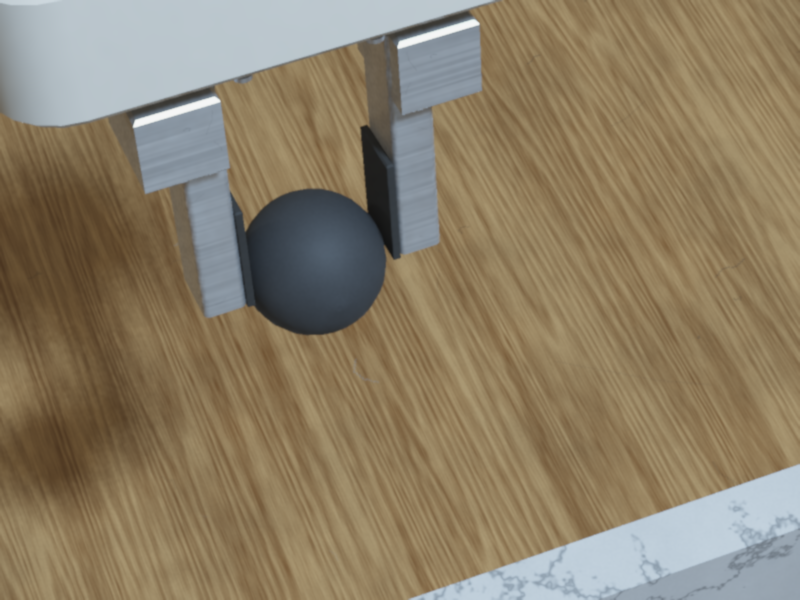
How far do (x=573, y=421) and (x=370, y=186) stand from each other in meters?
0.322

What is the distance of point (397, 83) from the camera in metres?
0.551

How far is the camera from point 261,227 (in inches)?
23.06

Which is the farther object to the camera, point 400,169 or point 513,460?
point 513,460

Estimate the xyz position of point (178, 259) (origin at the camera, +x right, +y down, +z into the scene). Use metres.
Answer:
(-0.094, -0.017, 0.938)

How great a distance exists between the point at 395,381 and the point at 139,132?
1.282 ft

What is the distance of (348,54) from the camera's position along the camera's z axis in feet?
3.313

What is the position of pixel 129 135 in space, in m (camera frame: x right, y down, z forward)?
(-0.065, -0.040, 0.534)

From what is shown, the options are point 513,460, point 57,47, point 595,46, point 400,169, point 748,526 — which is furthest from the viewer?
point 595,46

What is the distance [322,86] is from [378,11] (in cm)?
47.6

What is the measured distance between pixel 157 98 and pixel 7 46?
0.125 feet

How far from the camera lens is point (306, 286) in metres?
0.579

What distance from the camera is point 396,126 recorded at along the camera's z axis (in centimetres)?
56.5

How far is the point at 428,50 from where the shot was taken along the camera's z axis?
1.789ft

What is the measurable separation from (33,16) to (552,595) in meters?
0.253

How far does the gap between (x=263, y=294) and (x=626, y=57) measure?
0.464 metres

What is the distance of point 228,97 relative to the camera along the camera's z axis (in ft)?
3.255

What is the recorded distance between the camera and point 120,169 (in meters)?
0.966

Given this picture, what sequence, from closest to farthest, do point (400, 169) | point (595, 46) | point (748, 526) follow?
point (400, 169)
point (748, 526)
point (595, 46)

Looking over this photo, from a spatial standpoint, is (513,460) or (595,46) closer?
(513,460)

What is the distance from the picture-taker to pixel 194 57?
511 mm

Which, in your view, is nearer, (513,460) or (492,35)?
(513,460)

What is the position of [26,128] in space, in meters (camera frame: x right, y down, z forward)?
(-0.166, -0.076, 0.978)
